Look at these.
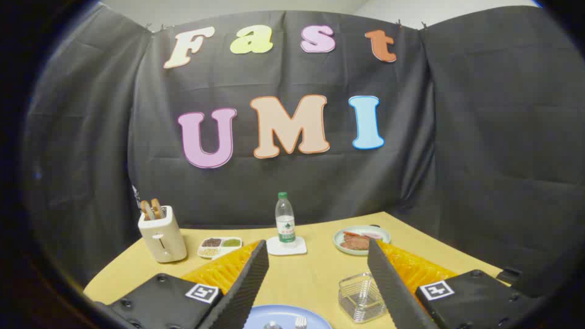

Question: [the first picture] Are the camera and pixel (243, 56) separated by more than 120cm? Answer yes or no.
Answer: No

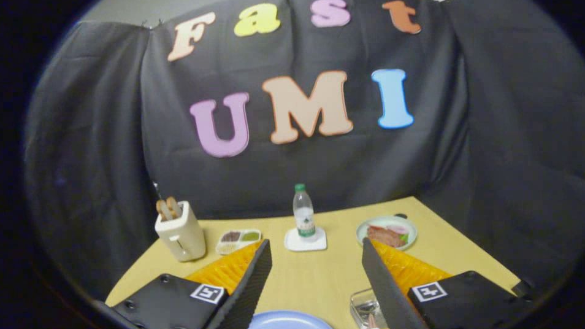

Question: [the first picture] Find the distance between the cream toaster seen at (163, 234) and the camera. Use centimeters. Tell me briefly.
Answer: Around 49.2cm.

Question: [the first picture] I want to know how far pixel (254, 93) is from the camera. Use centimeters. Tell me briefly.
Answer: About 83.5cm from the camera.

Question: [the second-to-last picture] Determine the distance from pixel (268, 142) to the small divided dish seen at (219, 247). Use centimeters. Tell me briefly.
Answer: They're about 52.5cm apart.

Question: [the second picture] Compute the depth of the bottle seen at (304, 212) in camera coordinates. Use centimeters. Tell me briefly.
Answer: Maybe 58.3cm.

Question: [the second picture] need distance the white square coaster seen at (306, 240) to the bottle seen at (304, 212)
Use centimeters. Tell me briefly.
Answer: Roughly 12.4cm in a straight line.

